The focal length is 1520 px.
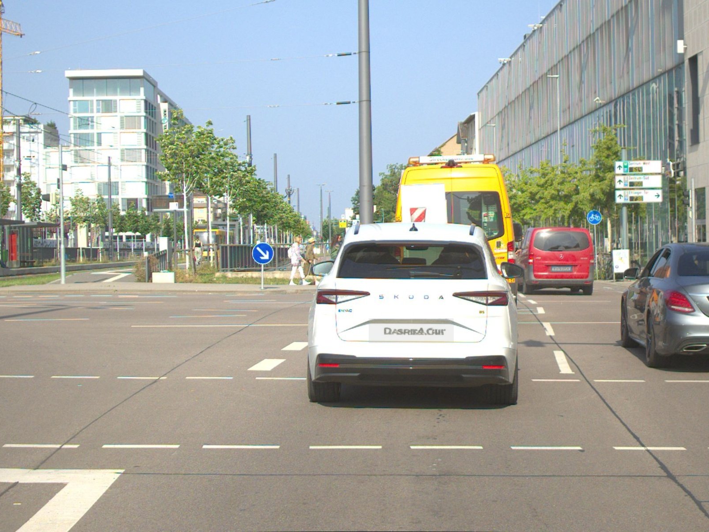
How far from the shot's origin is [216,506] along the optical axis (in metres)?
8.56

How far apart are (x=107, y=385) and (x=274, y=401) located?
6.95 feet

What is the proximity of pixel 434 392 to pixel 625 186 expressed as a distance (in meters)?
52.3

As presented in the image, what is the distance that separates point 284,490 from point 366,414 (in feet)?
12.5

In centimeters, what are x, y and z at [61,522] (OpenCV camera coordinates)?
(-157, 136, 815)

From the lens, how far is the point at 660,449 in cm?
1083

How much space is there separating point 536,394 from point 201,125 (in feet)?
135

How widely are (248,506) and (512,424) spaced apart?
3914mm

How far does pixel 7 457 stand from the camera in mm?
10293

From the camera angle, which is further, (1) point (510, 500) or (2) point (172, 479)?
(2) point (172, 479)

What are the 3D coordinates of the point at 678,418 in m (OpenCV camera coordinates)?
(2.66, 1.25, 12.47)

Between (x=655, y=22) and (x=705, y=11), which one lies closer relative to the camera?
(x=705, y=11)

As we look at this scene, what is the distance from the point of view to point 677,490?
911 centimetres

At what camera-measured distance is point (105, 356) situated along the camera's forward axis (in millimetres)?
18244

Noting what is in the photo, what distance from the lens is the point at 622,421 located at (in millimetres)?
12486

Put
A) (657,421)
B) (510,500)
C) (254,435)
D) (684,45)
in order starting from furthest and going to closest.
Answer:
(684,45)
(657,421)
(254,435)
(510,500)

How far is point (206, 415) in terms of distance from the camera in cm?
1253

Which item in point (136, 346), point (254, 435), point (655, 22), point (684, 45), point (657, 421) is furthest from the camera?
point (655, 22)

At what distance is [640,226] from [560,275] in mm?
40456

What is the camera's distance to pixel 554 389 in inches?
588

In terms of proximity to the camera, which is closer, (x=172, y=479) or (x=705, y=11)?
(x=172, y=479)

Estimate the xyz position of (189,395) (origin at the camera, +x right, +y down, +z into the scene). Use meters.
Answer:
(-1.53, 1.19, 14.06)

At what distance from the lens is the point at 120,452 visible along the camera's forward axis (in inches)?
417
